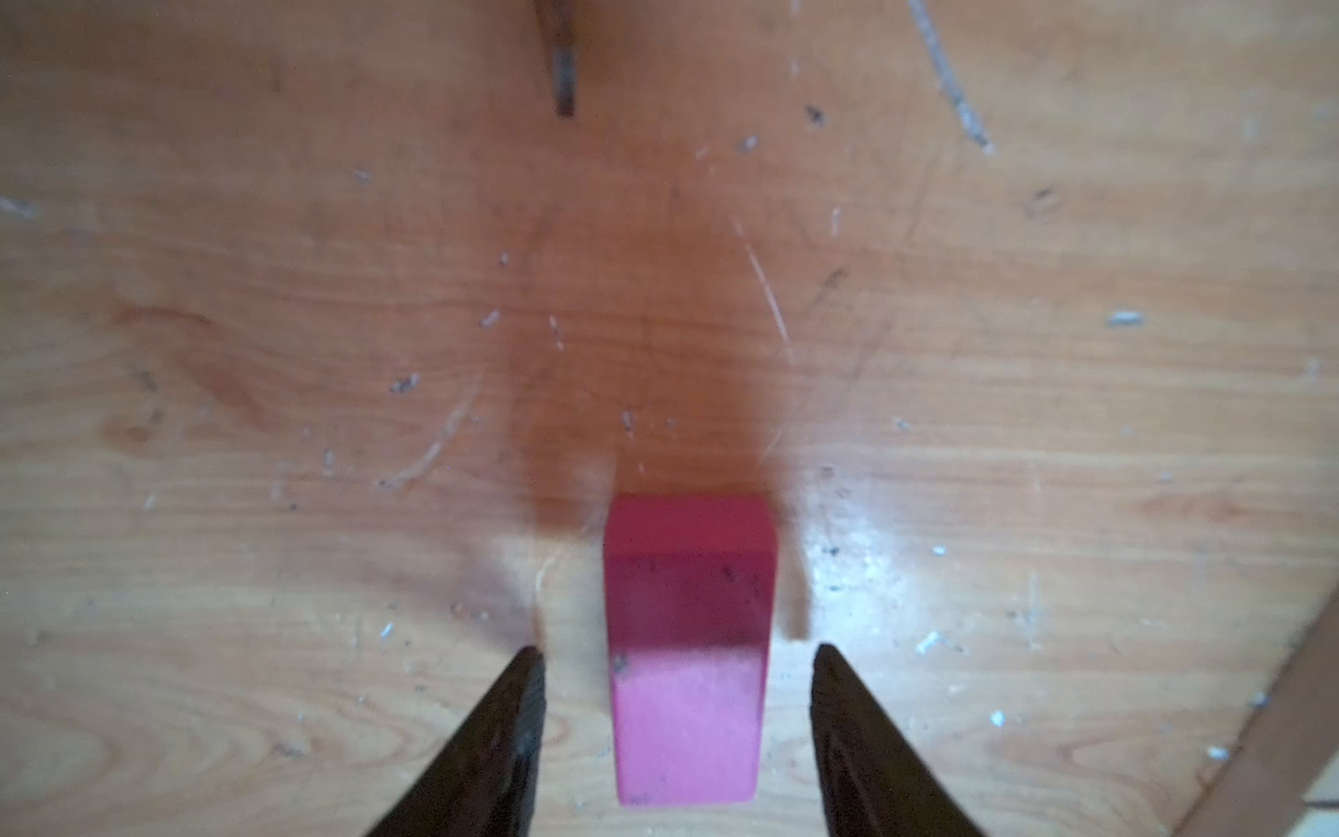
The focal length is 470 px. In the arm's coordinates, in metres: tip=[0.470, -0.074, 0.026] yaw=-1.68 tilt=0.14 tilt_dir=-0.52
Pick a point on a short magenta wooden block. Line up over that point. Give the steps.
Short magenta wooden block: at (688, 723)
Spot straight below the gripper: (678, 669)
Gap right in the image ~ 0.001 m
Gap up in the image ~ -0.004 m
Image right, in the arm's axes = (cos(yaw), sin(yaw)) = (cos(-1.68), sin(-1.68)) = (-0.109, -0.994)
Image up, in the arm's axes = (-sin(yaw), cos(yaw)) = (0.994, -0.109)
Move = gap right * image right + gap up * image up = 0.001 * (-0.109, -0.994) + (-0.004) * (0.994, -0.109) = (-0.004, -0.001) m
Target = tip + move = (0.470, -0.074) + (-0.004, -0.001) = (0.466, -0.075) m
Distance to move = sqrt((-0.004)**2 + (-0.001)**2) = 0.004 m
Already lined up (within 0.02 m)? 0.004 < 0.02, so yes
